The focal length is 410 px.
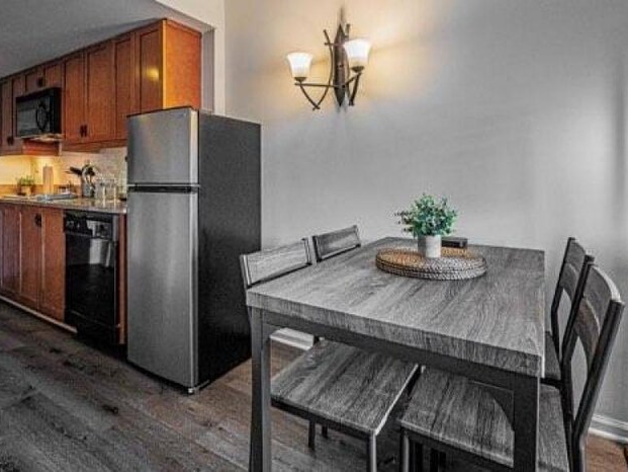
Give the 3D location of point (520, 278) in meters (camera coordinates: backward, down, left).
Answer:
(-1.36, 0.14, -0.69)

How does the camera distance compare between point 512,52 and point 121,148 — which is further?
point 121,148

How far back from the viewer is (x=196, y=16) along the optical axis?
283 centimetres

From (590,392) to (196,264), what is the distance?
1.84 meters

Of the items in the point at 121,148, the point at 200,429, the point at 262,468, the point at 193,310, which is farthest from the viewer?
the point at 121,148

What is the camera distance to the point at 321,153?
2639 millimetres

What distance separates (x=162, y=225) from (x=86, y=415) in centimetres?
102

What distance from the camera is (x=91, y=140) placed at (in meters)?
3.48

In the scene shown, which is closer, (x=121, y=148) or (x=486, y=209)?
(x=486, y=209)

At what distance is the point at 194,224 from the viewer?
2201mm

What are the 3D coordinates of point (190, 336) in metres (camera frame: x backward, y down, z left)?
(-2.22, 0.55, 0.68)

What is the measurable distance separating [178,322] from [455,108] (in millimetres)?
1889

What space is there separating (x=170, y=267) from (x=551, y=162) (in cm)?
202

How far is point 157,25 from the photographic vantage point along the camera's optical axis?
2880 millimetres

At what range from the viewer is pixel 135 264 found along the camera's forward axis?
2.43 m

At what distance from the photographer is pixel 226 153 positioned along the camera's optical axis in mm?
2439

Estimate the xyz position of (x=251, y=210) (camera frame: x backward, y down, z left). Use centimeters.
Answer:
(-276, -18, 43)

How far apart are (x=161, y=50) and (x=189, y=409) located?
2362mm

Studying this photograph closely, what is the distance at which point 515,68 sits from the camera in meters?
1.97

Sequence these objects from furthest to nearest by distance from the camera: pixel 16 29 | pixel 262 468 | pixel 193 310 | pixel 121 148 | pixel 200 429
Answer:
pixel 121 148, pixel 16 29, pixel 193 310, pixel 200 429, pixel 262 468

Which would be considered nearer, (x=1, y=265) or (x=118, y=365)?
(x=118, y=365)

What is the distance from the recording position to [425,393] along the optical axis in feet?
4.00

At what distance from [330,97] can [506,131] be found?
42.4 inches
